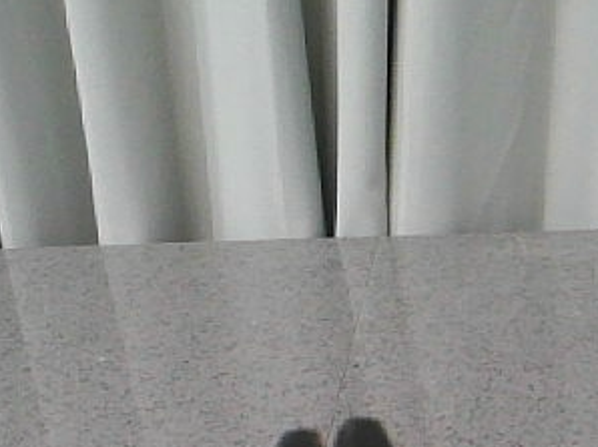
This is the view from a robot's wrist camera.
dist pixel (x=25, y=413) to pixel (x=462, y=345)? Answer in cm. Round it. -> 25 centimeters
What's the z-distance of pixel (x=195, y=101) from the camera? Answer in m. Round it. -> 0.78 meters
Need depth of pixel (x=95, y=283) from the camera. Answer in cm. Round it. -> 73 centimeters
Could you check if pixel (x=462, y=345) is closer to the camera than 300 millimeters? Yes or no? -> No
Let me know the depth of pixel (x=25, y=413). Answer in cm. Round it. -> 56 centimeters
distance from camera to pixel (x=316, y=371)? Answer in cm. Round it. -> 57 centimeters
